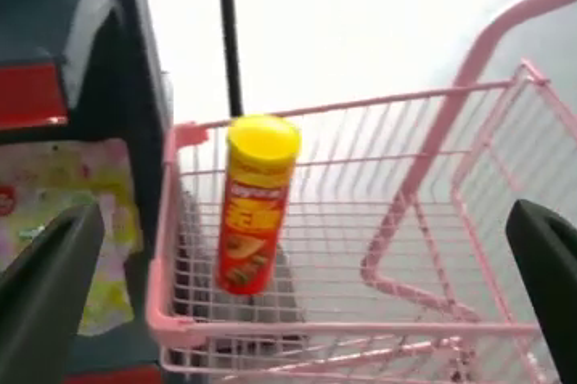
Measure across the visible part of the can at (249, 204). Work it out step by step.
True span ≈ 6.1 cm
Endpoints: (224, 202), (285, 208)
Span in the image = sqrt((285 - 224)^2 + (208 - 202)^2) = 61 px
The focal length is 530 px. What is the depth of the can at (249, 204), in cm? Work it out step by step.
Depth = focal length * true span / span in the image = 530 * 6.1 / 61 = 53.0 cm
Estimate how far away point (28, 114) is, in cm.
37.0
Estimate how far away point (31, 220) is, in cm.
60.9
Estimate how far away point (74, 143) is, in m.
0.651
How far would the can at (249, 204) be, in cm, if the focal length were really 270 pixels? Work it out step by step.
Depth = focal length * true span / span in the image = 270 * 6.1 / 61 = 27.0 cm
